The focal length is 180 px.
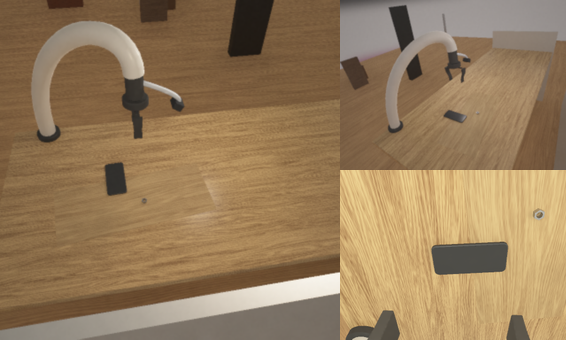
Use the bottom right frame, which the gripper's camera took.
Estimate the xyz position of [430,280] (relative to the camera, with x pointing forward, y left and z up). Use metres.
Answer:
(0.392, 0.048, -0.054)

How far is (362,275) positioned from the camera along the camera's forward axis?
0.386 m

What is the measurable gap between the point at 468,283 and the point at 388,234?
188 millimetres

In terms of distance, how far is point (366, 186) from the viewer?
281 millimetres

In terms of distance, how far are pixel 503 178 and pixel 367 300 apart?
38.4 cm

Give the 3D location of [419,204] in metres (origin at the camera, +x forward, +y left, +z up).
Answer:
(0.295, 0.053, 0.081)

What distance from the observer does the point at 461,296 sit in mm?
420

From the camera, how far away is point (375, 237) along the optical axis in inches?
13.09

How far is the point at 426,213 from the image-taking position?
30.3 centimetres

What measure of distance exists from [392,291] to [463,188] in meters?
0.270

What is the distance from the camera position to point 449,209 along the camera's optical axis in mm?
298

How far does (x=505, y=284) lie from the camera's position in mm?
396

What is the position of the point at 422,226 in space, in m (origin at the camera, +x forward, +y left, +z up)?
(0.317, 0.053, 0.050)

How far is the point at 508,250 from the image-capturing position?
34.2 cm

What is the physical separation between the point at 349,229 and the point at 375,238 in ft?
0.146

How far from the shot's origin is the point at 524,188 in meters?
0.274
